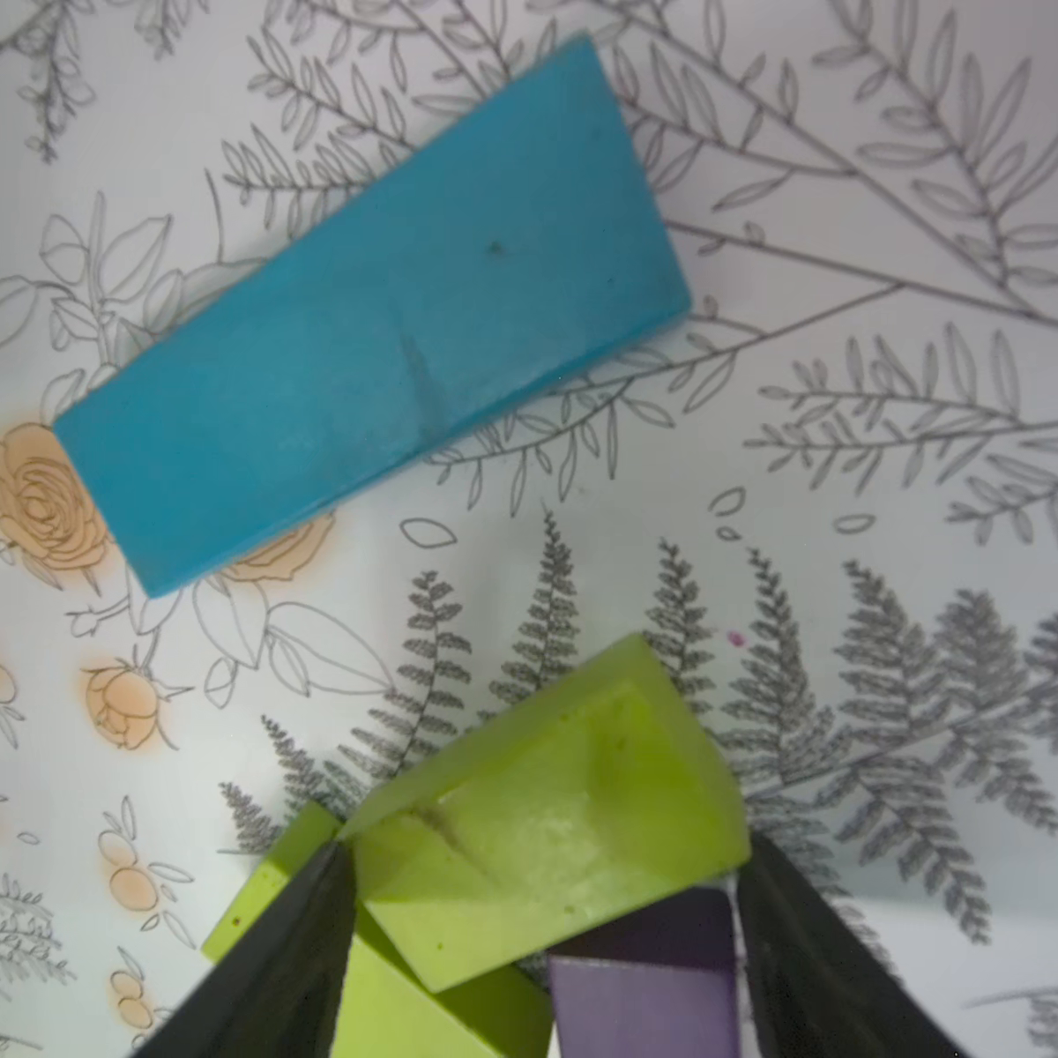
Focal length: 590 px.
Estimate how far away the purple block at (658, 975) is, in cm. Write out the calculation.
True span ≈ 2.8 cm
Opposite edges: (550, 980), (734, 972)
Span in the image = √((734 − 550)² + (980 − 972)²) = 184 px
Distance from the camera = focal length × true span / span in the image = 590 × 2.8 / 184 = 9.0 cm
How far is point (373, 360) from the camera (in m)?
0.076
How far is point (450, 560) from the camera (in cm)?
9.6
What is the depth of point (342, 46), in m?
0.081
